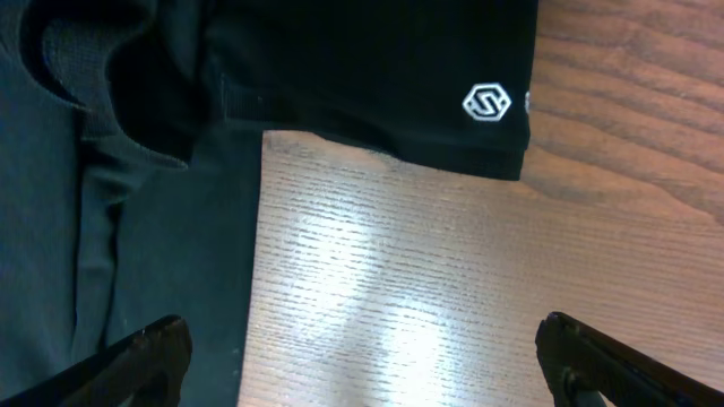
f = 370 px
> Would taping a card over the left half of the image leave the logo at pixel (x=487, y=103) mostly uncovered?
Yes.
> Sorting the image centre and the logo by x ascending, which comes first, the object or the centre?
The centre.
